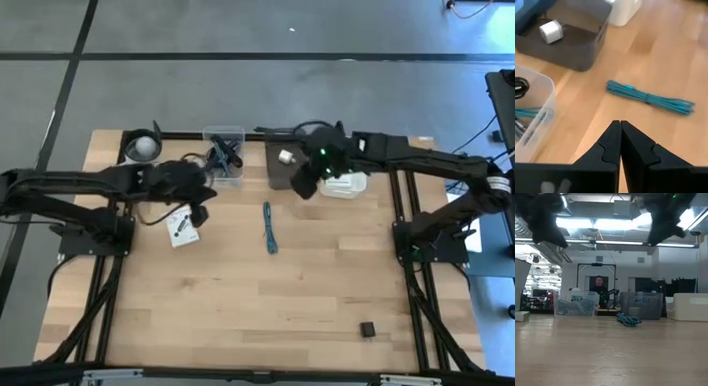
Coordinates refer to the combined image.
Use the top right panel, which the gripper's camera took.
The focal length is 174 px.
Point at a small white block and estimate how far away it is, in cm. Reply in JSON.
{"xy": [550, 30], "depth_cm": 36.6}
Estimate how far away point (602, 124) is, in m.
0.31
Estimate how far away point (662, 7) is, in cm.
48.8
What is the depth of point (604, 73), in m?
0.36
